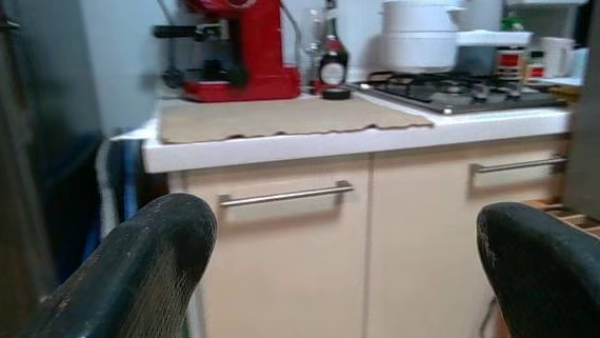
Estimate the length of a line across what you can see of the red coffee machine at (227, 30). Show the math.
Actual size ≈ 28.7 cm
Edges: (154, 33), (280, 28)
Size in the image = √((280 − 154)² + (33 − 28)²) = 126 px
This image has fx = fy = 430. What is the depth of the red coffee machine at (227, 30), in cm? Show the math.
Depth = focal length × actual size ÷ size in the image = 430 × 28.7 ÷ 126 = 97.9 cm
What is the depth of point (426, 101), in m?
0.824
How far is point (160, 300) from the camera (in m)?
0.074
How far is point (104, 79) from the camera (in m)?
1.059
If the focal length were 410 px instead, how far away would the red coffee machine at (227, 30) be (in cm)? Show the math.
Depth = focal length × actual size ÷ size in the image = 410 × 28.7 ÷ 126 = 93.4 cm
